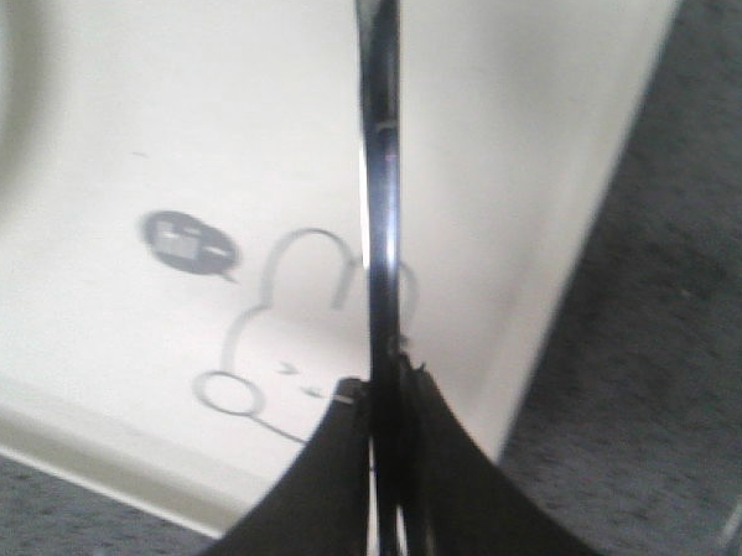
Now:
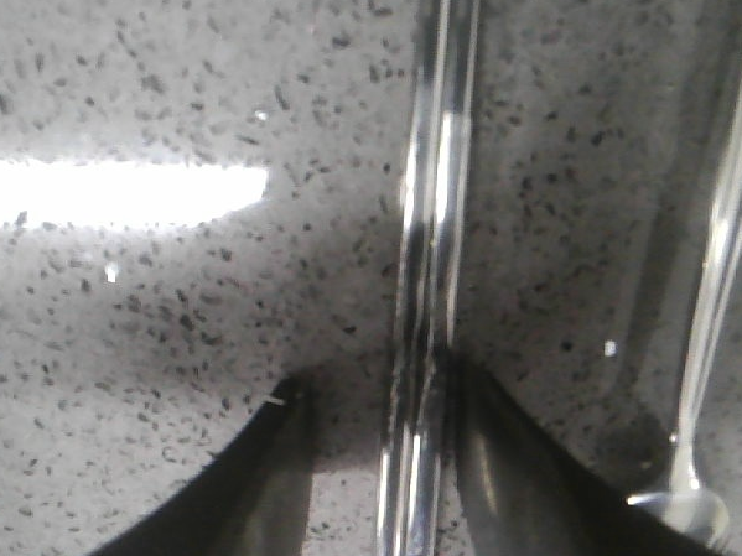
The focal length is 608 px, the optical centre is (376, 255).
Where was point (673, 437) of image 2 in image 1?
out of view
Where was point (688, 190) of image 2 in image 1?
out of view
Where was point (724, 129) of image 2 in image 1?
out of view
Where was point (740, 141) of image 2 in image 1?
out of view
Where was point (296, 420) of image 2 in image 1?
on the gripper
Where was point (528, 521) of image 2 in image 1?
on the gripper
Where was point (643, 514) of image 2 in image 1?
on the gripper
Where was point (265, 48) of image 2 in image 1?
out of view
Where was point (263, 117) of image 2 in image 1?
out of view
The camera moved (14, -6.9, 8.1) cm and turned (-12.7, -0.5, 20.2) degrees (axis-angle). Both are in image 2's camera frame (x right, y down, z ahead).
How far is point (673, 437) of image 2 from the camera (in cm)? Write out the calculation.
In image 1: out of view, so can't triangulate
Estimated depth ≈ 12.8 cm
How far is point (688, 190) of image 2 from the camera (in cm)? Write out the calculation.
In image 1: out of view, so can't triangulate
Estimated depth ≈ 11.2 cm
